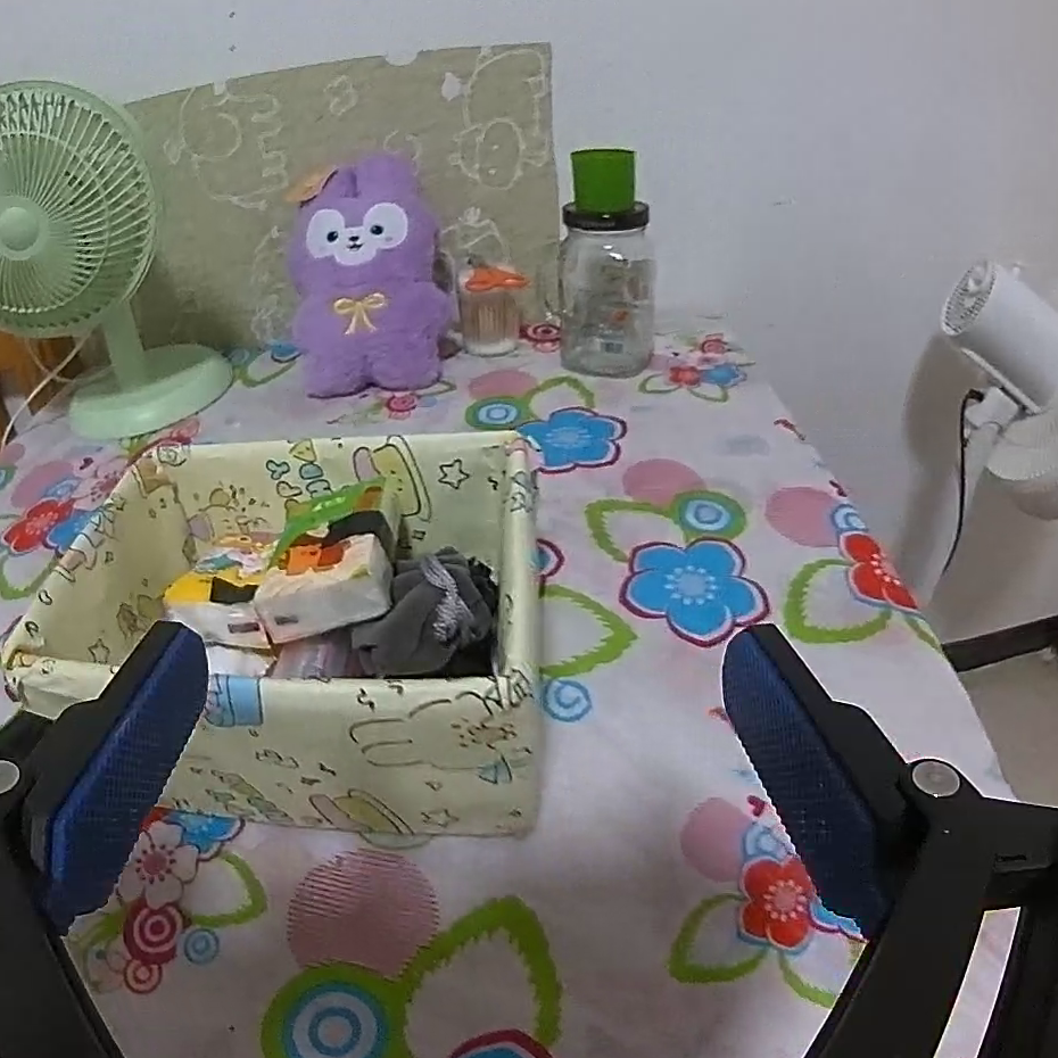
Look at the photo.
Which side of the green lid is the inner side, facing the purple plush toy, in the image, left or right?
left
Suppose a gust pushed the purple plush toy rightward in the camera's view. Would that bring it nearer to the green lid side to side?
yes
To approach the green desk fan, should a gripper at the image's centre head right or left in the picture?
left
